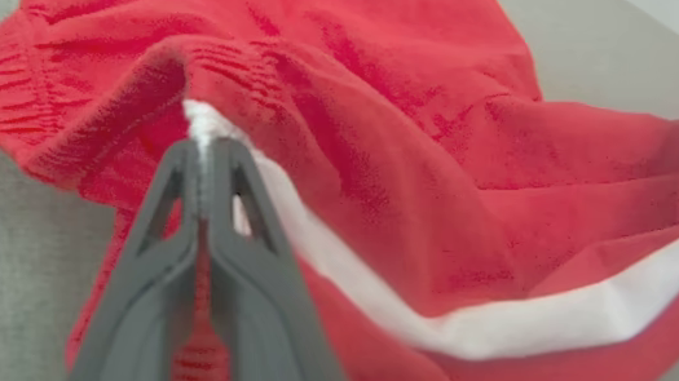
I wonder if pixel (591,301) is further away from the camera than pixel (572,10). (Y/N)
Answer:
N
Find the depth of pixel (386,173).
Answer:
~6.6 inches
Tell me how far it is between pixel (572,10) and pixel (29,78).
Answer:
~19.6 inches
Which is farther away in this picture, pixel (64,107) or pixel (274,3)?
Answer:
pixel (274,3)
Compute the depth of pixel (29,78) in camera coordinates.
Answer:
~7.4 inches
